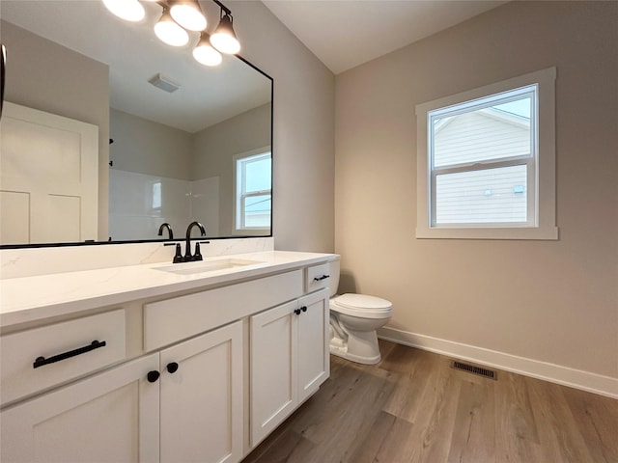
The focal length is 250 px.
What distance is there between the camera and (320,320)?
57.6 inches

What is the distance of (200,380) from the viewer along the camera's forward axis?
0.87 meters

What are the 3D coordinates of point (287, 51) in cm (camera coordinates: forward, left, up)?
(203, 18, 145)

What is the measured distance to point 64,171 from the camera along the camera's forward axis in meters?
0.97

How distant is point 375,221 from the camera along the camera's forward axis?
238cm

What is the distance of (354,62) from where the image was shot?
2.43m

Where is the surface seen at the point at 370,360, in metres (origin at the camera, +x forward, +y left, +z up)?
(1.90, -0.46, -0.98)

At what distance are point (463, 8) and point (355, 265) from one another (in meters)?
2.20

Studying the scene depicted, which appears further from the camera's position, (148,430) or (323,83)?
(323,83)

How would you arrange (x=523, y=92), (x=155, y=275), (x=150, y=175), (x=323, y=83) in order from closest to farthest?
(x=155, y=275) < (x=150, y=175) < (x=523, y=92) < (x=323, y=83)

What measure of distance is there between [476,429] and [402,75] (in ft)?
8.49

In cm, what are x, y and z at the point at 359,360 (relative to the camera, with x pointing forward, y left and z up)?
(192, -39, -98)

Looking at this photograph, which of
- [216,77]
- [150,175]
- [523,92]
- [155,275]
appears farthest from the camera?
[523,92]

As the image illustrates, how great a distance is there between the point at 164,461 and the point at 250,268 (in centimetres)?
65

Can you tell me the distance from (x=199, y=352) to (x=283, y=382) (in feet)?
1.70

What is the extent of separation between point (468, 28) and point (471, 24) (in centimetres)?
3

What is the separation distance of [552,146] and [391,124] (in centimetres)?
114

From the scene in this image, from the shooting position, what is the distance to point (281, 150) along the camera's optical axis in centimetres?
196

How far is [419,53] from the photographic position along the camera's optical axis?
84.9 inches

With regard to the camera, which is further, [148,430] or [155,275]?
[155,275]

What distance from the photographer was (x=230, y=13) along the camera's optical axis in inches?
58.4

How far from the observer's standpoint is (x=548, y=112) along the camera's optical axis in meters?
1.68

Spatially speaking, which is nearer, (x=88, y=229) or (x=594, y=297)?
(x=88, y=229)
